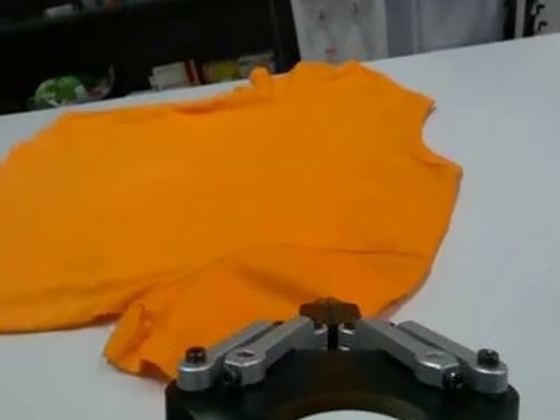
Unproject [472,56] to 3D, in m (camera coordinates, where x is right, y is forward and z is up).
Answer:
(0.261, 0.577, 0.208)

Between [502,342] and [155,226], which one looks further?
[155,226]

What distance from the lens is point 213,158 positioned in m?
0.473

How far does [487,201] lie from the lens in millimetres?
313

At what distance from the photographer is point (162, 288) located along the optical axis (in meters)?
0.302

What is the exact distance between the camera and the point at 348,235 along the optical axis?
31.4 centimetres

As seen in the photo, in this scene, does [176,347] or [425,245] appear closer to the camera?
[176,347]

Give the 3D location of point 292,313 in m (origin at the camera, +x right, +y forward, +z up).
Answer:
(0.008, 0.272, -0.064)

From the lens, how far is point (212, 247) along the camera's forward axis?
0.337 m

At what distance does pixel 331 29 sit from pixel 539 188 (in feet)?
4.193

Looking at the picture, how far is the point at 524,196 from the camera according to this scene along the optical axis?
1.017ft

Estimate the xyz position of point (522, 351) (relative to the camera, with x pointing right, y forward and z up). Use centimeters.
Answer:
(12.0, 21.1, -7.0)

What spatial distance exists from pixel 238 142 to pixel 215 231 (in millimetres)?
168

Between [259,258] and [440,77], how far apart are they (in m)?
0.374

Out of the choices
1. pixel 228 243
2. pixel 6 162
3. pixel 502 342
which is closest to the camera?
pixel 502 342

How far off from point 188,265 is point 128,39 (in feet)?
6.117

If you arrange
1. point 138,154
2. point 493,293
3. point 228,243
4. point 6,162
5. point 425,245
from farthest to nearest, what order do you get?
point 6,162
point 138,154
point 228,243
point 425,245
point 493,293

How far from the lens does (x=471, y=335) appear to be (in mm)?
226

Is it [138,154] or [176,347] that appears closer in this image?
[176,347]

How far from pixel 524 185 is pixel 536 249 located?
74 mm

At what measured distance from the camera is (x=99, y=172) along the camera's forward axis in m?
0.501

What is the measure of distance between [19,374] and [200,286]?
0.118 m

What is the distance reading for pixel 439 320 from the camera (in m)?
0.238
